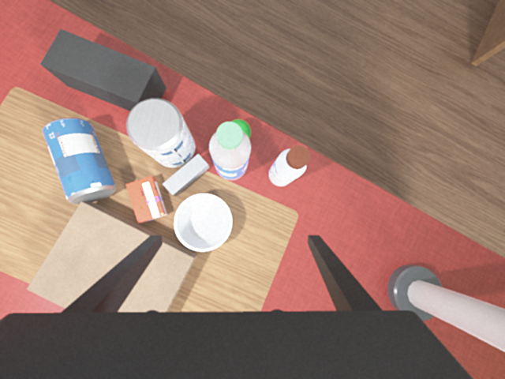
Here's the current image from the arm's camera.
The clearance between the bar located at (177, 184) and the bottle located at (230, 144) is 1.1 centimetres.
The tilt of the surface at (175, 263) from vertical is 90 deg.
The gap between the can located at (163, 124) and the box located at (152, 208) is 2.5 centimetres.
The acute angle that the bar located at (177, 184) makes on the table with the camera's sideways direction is 43 deg.
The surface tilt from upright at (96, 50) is 90 deg.
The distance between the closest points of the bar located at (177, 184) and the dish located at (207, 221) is 2.3 centimetres.
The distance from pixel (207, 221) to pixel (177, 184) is 8.0 centimetres.
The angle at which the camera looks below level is 81 deg.
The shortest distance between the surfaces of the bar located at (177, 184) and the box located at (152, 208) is 1.3 centimetres.
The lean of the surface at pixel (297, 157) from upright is 90 deg.
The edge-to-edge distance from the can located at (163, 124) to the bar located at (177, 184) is 0.6 centimetres.
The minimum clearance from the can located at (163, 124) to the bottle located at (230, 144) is 4.0 centimetres.
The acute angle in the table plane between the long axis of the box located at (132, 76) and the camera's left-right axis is 21 deg.
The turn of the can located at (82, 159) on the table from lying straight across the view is 66 deg.
